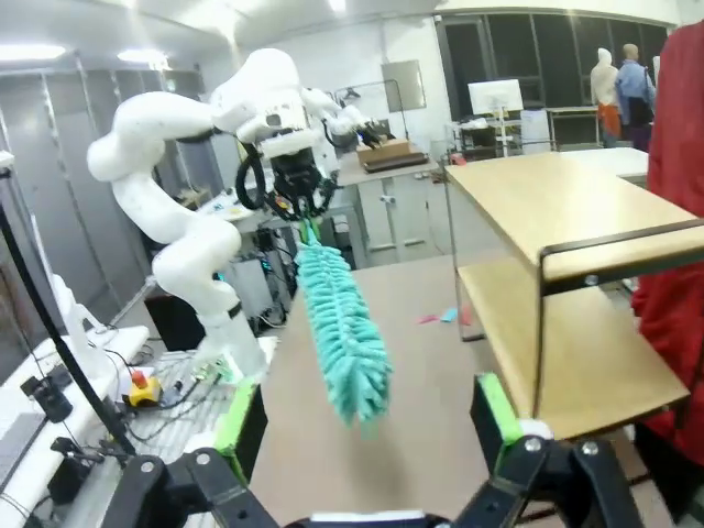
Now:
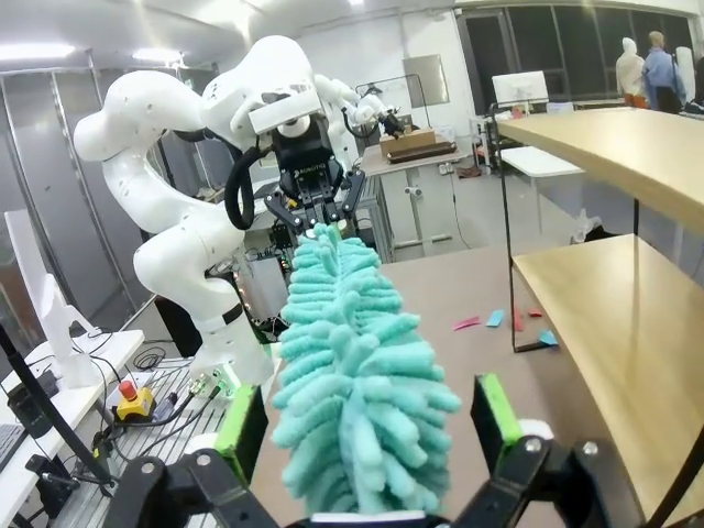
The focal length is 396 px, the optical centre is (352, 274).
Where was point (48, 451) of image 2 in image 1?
[72, 432]
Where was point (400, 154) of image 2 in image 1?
[377, 164]
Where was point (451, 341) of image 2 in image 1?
[415, 334]
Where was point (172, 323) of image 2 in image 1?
[163, 322]
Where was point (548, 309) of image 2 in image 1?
[480, 309]
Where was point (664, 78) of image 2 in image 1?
[637, 89]
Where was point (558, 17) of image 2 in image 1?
[536, 25]
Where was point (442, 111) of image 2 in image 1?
[419, 116]
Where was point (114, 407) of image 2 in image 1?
[125, 395]
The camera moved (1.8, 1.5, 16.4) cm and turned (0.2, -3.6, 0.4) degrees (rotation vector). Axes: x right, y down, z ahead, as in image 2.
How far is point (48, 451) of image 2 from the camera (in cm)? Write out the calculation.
Same point in image 1: (72, 432)
Lens distortion: too large to triangulate
Depth ≈ 59.7 cm
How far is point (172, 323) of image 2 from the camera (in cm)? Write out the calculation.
Same point in image 1: (163, 322)
Lens distortion: too large to triangulate
Depth ≈ 221.3 cm
